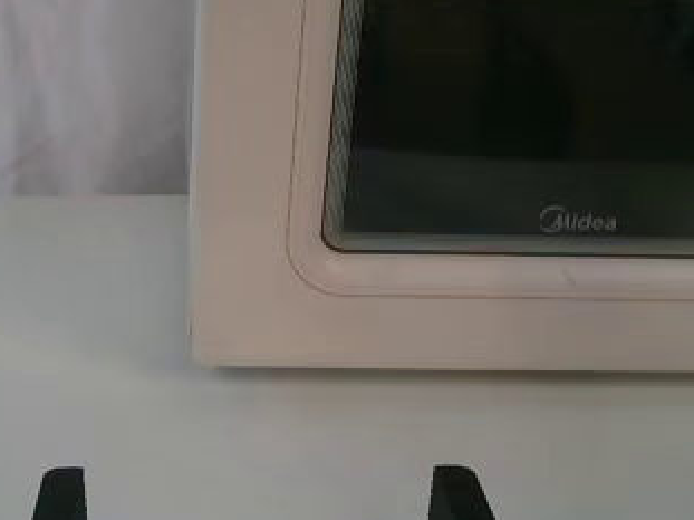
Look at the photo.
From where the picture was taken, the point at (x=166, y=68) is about 64.1 cm away.
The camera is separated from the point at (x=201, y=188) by 35.8 cm.
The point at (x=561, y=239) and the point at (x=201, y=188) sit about 16.1 cm from each other.
